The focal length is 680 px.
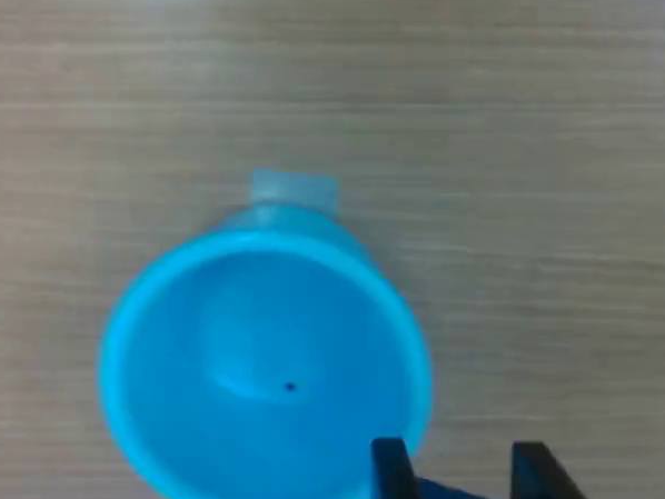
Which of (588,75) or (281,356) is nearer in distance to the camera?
(588,75)

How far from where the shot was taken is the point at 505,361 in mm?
284

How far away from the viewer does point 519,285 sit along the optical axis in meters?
0.274

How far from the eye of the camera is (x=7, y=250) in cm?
27.0

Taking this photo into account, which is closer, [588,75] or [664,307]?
[588,75]

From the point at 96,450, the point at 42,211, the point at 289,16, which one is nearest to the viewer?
the point at 289,16

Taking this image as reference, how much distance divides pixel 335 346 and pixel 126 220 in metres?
0.097

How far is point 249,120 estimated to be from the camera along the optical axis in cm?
25.6

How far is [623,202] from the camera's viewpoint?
0.265 metres

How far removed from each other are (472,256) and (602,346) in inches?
2.63

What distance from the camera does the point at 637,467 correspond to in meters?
0.298

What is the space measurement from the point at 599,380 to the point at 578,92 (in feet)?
0.389

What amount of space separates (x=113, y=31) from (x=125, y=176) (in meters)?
0.053

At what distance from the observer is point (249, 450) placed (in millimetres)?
245

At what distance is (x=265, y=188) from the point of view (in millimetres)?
263

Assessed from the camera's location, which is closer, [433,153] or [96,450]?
[433,153]

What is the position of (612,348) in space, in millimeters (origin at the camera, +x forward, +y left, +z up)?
(282, -114, -40)

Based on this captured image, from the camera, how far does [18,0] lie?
0.799 ft

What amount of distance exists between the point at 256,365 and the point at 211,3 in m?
0.140

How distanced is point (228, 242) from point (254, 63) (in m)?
0.086

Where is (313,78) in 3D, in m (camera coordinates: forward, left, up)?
(0.251, 0.007, 0.063)

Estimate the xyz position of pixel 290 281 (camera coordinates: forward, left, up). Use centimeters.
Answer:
(26.7, 1.6, -1.3)

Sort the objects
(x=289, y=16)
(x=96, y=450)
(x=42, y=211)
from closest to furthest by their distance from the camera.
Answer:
(x=289, y=16) → (x=42, y=211) → (x=96, y=450)
